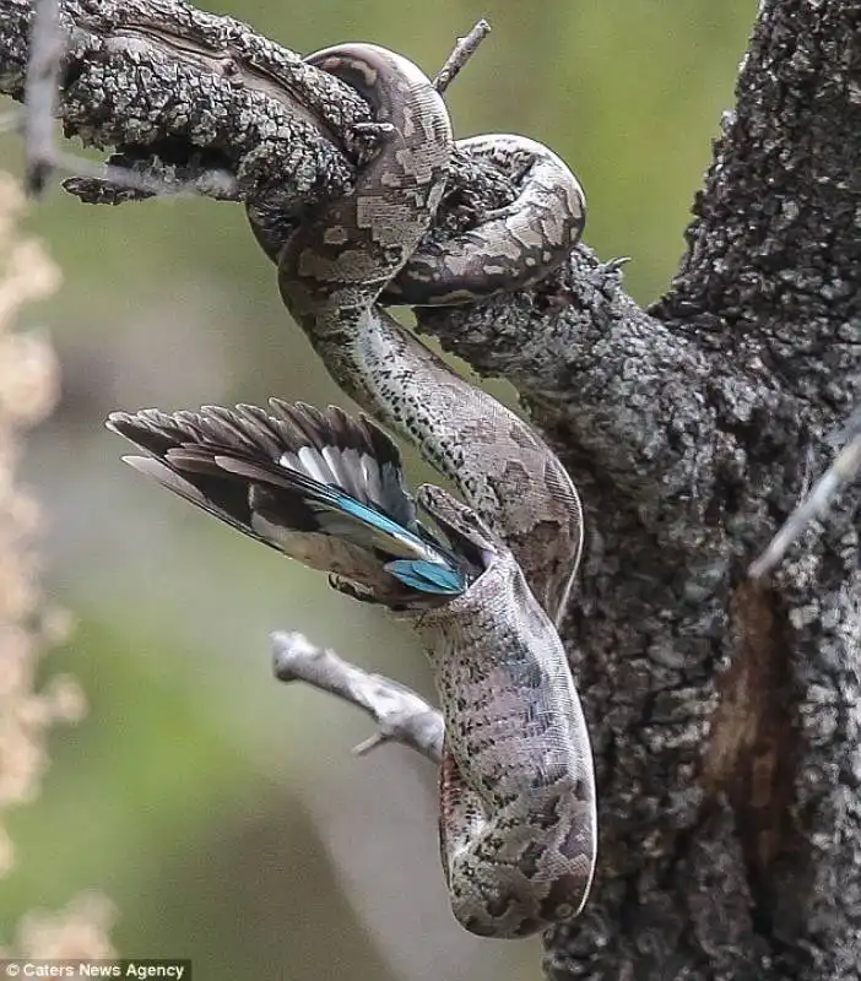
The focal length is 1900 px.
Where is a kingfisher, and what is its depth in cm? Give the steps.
Pixel: (304, 494)
Edge pixels: (113, 413), (474, 579)
Apparent size = sqrt((474 - 113)^2 + (579 - 413)^2) = 397 px
Physical size: about 17.0 cm
Depth = focal length * physical size / apparent size = 1900 * 17.0 / 397 = 81.4 cm
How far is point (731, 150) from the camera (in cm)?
102.1
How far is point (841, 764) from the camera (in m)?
1.056
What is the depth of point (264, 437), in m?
0.816
